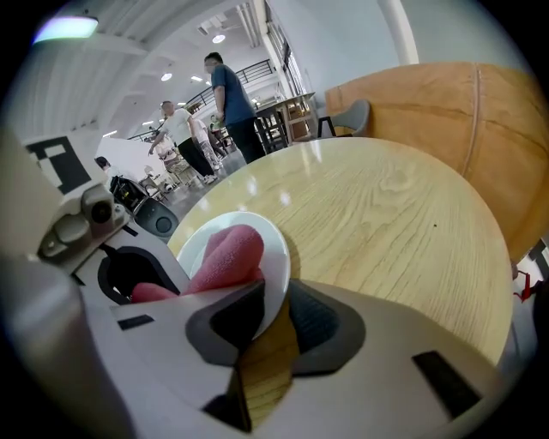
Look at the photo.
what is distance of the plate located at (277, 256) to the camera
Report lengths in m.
Approximately 0.129m.

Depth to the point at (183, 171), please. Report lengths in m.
Approximately 2.524m.

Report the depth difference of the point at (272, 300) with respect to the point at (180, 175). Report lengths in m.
Approximately -2.451m.

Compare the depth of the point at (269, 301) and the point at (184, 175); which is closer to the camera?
The point at (269, 301).

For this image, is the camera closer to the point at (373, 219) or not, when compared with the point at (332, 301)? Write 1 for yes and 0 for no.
0

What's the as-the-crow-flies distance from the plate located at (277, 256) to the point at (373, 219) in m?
Approximately 0.114m.

